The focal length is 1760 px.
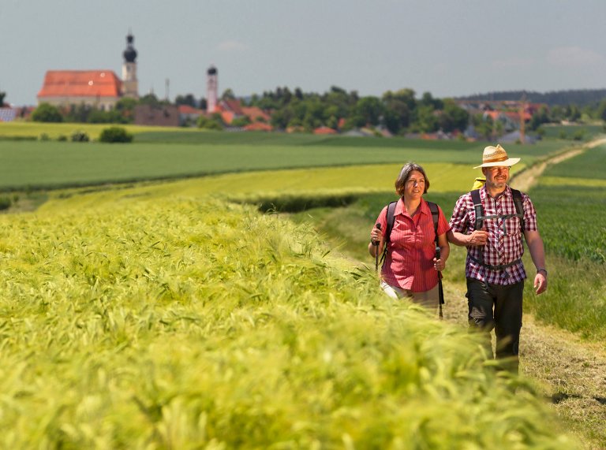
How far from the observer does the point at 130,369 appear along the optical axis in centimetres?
734

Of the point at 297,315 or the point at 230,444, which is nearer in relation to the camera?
the point at 230,444

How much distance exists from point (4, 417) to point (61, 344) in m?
2.25

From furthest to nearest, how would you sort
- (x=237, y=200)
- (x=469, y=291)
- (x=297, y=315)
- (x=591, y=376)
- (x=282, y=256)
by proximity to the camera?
(x=237, y=200) → (x=591, y=376) → (x=469, y=291) → (x=282, y=256) → (x=297, y=315)

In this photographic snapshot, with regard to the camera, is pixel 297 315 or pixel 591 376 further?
pixel 591 376

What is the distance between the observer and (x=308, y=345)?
764 centimetres

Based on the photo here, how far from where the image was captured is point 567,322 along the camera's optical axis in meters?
26.4

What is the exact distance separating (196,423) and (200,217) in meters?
16.7

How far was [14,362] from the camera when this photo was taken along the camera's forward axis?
8.06 metres

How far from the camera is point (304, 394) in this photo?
667 centimetres

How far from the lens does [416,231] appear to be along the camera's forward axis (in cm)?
1683

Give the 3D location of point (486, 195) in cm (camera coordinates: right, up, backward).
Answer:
(176, 28, -1697)

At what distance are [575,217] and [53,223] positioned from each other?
2536 cm

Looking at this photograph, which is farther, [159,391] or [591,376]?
[591,376]

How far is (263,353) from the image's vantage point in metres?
7.50

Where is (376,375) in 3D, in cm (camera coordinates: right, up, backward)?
(29, -59, -688)

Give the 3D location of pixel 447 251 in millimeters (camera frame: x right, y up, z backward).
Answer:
(1387, -258, -17000)

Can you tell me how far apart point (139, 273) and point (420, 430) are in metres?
6.81

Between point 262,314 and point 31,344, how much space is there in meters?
1.26

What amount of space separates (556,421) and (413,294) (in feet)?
27.4

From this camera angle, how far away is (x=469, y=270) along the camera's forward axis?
57.1 feet

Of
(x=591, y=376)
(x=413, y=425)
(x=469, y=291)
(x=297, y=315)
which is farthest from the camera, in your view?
(x=591, y=376)

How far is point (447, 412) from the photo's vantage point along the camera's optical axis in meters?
6.11
